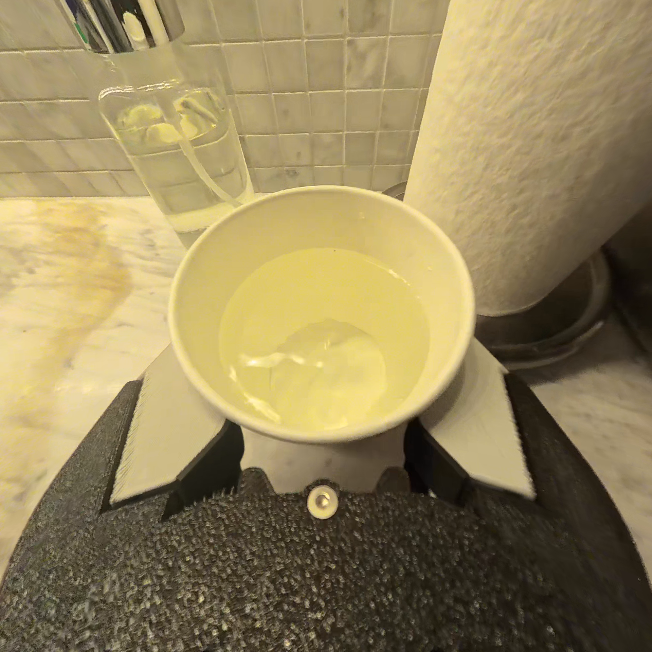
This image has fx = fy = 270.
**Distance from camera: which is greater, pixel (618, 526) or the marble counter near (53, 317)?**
the marble counter near (53, 317)

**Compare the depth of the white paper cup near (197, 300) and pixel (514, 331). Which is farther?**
Pixel (514, 331) is further away.

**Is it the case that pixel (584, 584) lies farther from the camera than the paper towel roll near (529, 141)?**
No.

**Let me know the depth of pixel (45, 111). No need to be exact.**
I'd say 9 inches.

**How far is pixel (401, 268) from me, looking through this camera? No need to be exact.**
Estimated at 4 inches.

